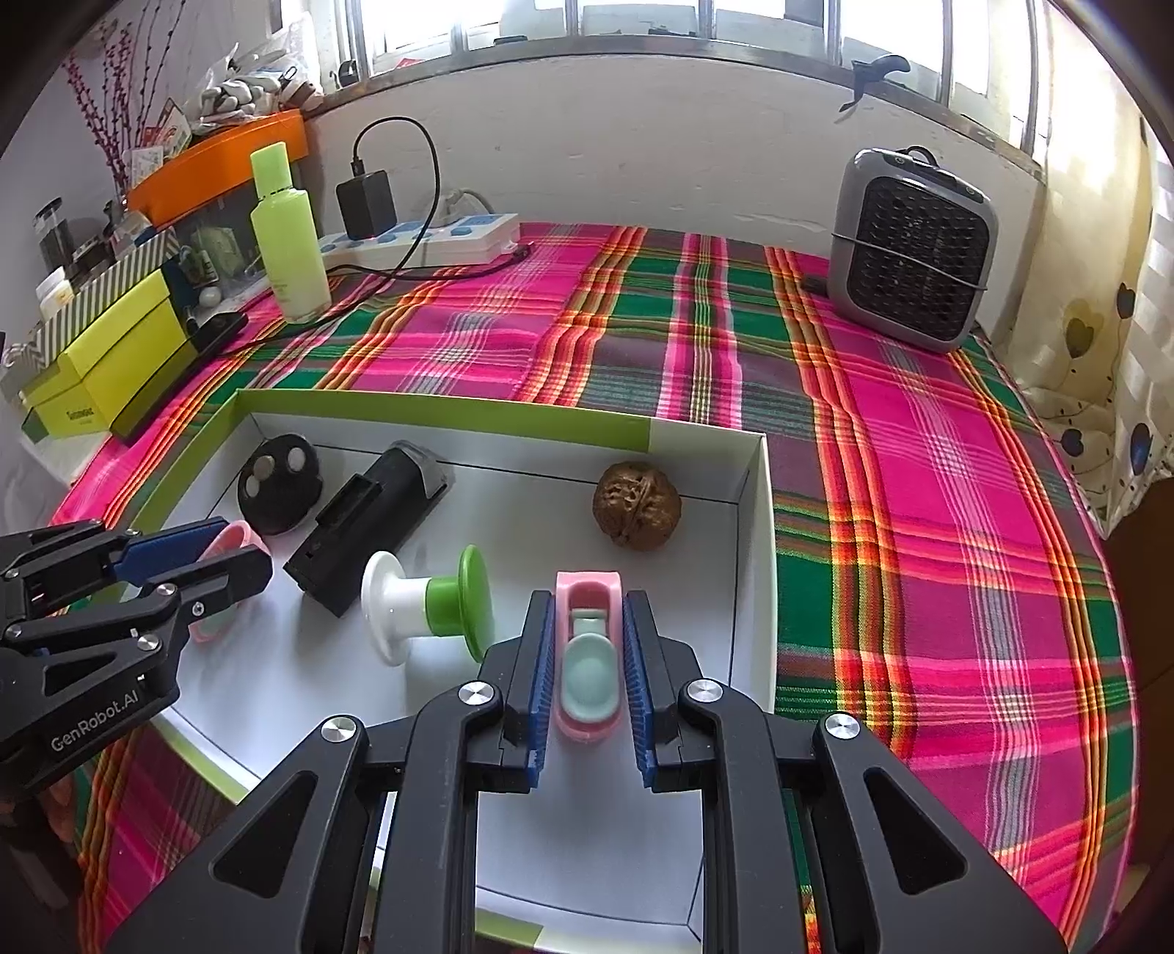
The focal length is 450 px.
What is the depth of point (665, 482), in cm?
14.2
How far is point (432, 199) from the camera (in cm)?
45.9
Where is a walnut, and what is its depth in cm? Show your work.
Position in the image: (637, 501)
Endpoints: (598, 483), (674, 529)
Span in pixels = √((674 − 598)² + (529 − 483)²) = 89 px
Actual span ≈ 2.8 cm
Depth = focal length × actual span ÷ span in pixels = 450 × 2.8 ÷ 89 = 14.2 cm
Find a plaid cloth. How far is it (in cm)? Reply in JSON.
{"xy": [947, 607], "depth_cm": 12.6}
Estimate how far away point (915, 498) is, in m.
0.16
